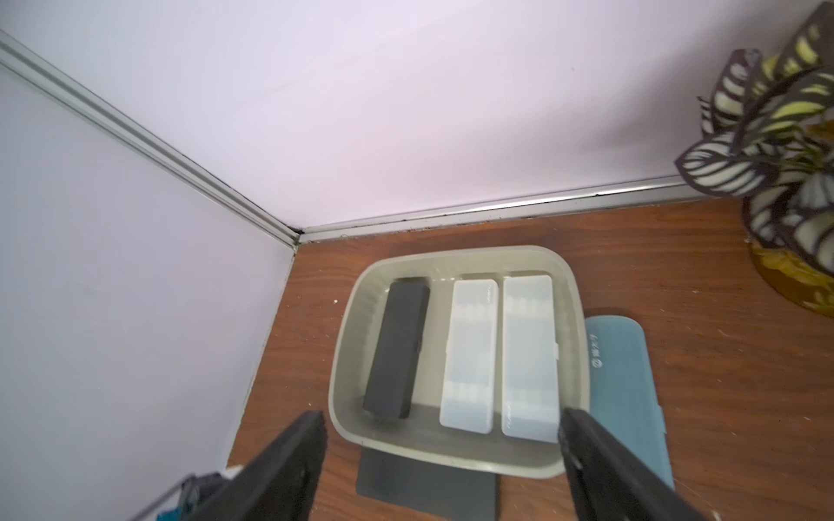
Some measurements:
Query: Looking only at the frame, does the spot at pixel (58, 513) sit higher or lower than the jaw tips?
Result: lower
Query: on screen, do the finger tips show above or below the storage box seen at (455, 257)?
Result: below
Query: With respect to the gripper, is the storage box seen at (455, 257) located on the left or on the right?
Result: right
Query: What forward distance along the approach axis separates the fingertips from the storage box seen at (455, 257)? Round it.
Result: 34cm
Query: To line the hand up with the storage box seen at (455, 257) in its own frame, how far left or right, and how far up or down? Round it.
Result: right 4cm, down 11cm
